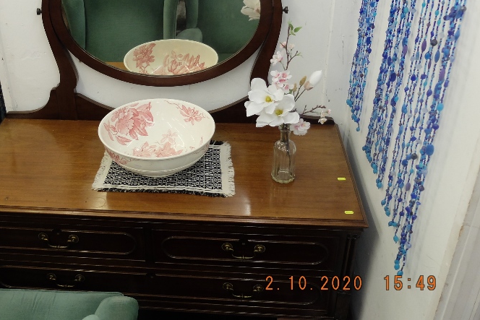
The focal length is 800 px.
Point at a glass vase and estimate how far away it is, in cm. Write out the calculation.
Pixel: (284, 157)
Edge pixels: (283, 182), (285, 123)
Size in pixels = sqrt((285 - 283)**2 + (182 - 123)**2) = 59 px
Actual size ~ 17.3 cm
Distance = focal length * actual size / size in pixels = 800 * 17.3 / 59 = 234.6 cm
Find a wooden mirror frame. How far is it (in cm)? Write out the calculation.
Pixel: (63, 45)
Edge pixels: (7, 113), (287, 9)
Size in pixels = sqrt((287 - 7)**2 + (113 - 9)**2) = 299 px
Actual size ~ 96.1 cm
Distance = focal length * actual size / size in pixels = 800 * 96.1 / 299 = 257.1 cm
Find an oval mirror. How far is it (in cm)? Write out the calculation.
Pixel: (160, 6)
Edge pixels: (50, 4), (271, 9)
Size in pixels = sqrt((271 - 50)**2 + (9 - 4)**2) = 221 px
Actual size ~ 69.3 cm
Distance = focal length * actual size / size in pixels = 800 * 69.3 / 221 = 250.9 cm
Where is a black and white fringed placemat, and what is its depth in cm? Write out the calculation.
Pixel: (181, 181)
Edge pixels: (92, 183), (233, 173)
Size in pixels = sqrt((233 - 92)**2 + (183 - 173)**2) = 141 px
Actual size ~ 42.6 cm
Distance = focal length * actual size / size in pixels = 800 * 42.6 / 141 = 241.7 cm
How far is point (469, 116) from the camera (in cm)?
173.4
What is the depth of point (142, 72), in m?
2.629
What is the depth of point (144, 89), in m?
2.691
